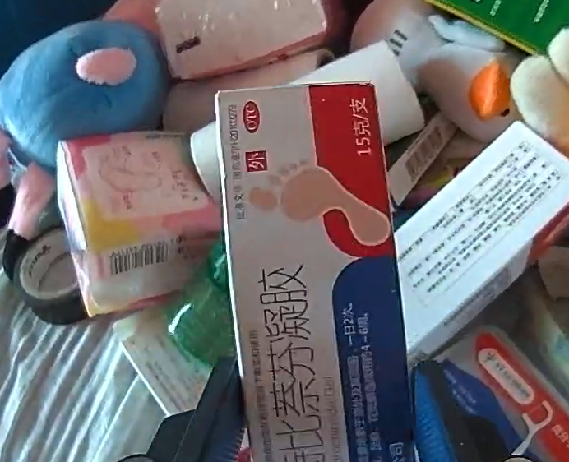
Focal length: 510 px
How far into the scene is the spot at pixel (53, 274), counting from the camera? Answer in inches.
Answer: about 9.9 inches
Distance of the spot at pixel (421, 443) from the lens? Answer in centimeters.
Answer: about 10.2 centimeters
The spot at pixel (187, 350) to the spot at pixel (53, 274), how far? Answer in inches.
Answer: about 4.2 inches
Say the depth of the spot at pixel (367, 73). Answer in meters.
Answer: about 0.203 meters
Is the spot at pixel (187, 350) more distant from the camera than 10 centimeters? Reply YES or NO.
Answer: YES
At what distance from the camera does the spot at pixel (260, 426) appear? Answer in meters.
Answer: about 0.110 meters
